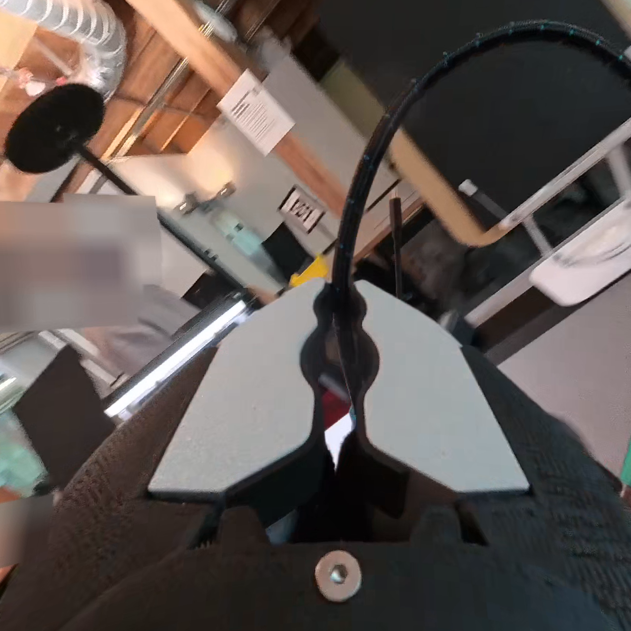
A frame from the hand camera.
How far are the point at (60, 133) and the point at (79, 357) from each other?
(a) 9.7 in (b) 19.5 in (c) 39.0 in
Answer: (c) 39.0 in
Could you check which is nearer to the camera, the point at (227, 430) or the point at (60, 133)?
(a) the point at (227, 430) (b) the point at (60, 133)
Answer: (a) the point at (227, 430)
Say which is more distant from the camera: the point at (148, 101) or the point at (79, 357).
(a) the point at (79, 357) (b) the point at (148, 101)
Answer: (b) the point at (148, 101)
Report the depth value at the point at (14, 359).
(a) 44.4 in (b) 20.7 in (c) 203.7 in (d) 95.1 in
Answer: (c) 203.7 in
Find the depth of the point at (122, 511).
(a) 2.5 in (b) 1.4 in
Answer: (a) 2.5 in
